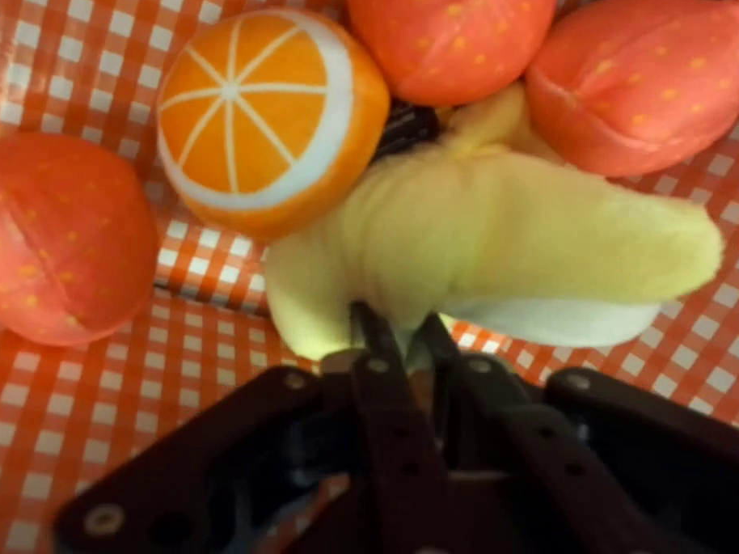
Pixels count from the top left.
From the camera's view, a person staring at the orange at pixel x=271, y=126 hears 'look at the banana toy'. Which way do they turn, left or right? right
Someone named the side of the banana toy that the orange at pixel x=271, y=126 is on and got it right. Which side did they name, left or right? left
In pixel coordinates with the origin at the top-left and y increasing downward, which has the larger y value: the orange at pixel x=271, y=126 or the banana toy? the banana toy
